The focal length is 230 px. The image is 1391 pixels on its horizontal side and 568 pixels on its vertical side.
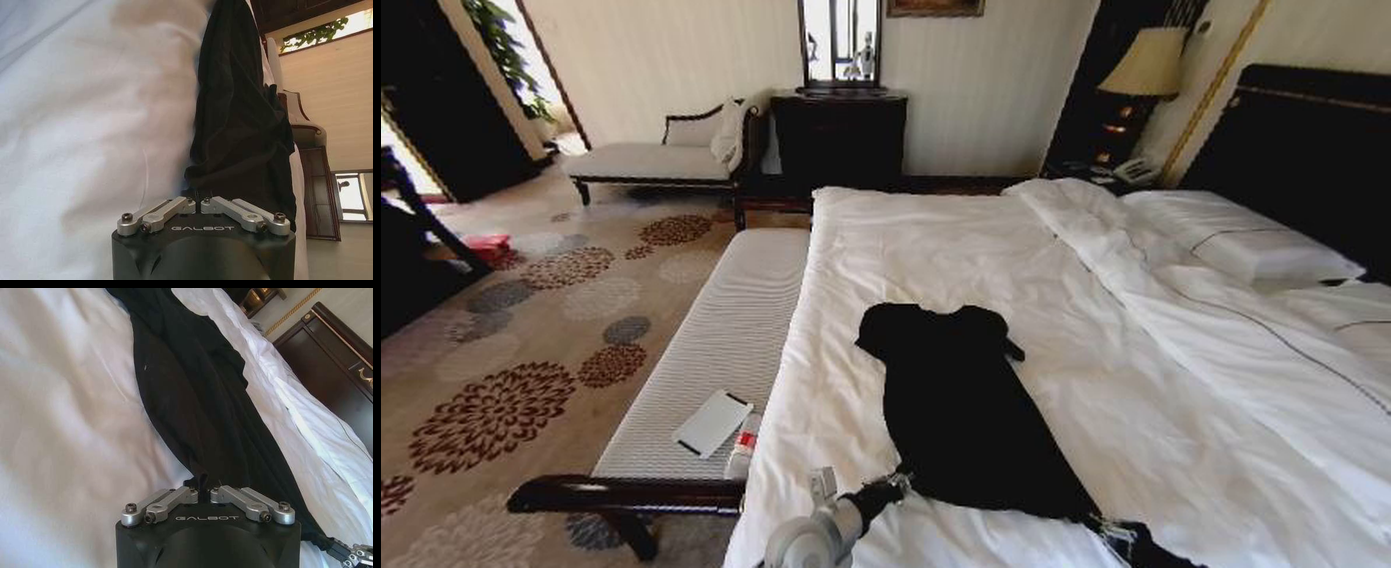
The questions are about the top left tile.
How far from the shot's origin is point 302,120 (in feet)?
10.71

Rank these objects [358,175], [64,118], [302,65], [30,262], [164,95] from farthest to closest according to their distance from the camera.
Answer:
[302,65] → [358,175] → [164,95] → [64,118] → [30,262]

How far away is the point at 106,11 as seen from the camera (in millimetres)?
209

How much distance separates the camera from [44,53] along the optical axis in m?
0.18

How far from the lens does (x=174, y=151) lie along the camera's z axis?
21.6 cm

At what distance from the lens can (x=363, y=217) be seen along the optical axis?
2833mm

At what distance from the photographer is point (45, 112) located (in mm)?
167

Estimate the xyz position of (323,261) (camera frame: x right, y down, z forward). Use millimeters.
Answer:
(1788, 1533, 2888)

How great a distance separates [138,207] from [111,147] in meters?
0.05

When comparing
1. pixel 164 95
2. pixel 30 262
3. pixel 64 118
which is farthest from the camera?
pixel 164 95

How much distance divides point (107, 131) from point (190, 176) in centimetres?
9.0

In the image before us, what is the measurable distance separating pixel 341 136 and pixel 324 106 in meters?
0.55

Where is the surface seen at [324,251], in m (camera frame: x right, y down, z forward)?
(1.819, 1.425, 2.926)

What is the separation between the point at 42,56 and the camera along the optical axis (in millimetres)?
177

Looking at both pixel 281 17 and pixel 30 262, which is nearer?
pixel 30 262

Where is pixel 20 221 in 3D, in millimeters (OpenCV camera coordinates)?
(-104, 51, 144)

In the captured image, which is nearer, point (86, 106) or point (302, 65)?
point (86, 106)

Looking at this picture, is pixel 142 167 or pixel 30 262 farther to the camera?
pixel 142 167

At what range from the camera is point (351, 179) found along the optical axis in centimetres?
303.6

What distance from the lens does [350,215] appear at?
9.540ft

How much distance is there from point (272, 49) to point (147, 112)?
4.06 m

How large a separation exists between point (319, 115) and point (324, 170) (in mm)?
1127

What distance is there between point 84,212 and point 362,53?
4.74 meters
